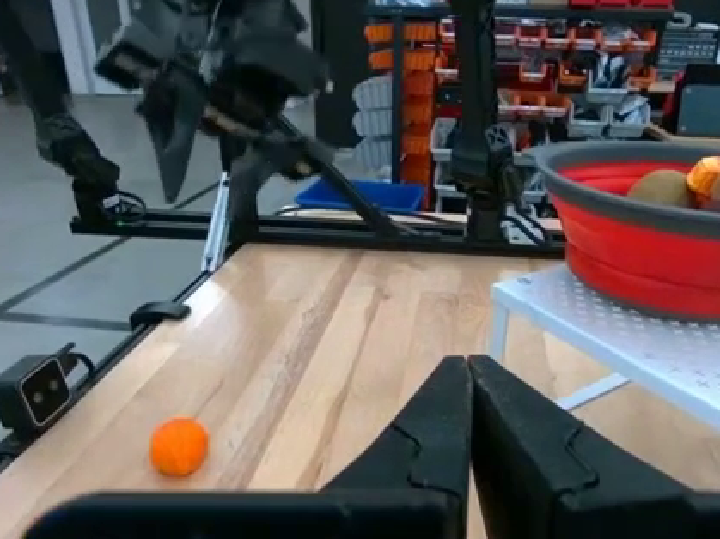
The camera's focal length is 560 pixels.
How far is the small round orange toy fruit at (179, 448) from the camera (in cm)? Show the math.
True span ≈ 4.2 cm
Edge pixels: (179, 417), (179, 476)
Span in the image = 476 - 417 = 59 px
Distance from the camera = focal length * true span / span in the image = 560 * 4.2 / 59 = 39.9 cm
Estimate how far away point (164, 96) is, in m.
0.383
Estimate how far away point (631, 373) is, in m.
0.308
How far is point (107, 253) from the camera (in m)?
2.881
